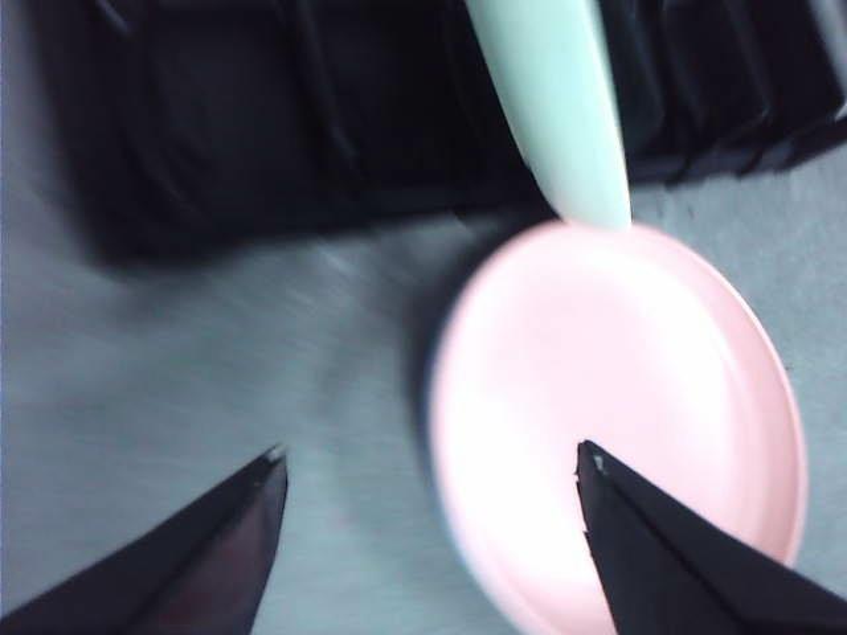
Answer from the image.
Question: I wonder which is closer to the gripper fingertips, the rack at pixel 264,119 or the green plate at pixel 557,93.
Answer: the green plate

Question: Tell me how far the end effector's fingertips are from the pink plate at pixel 622,422.
Answer: 20.9 cm

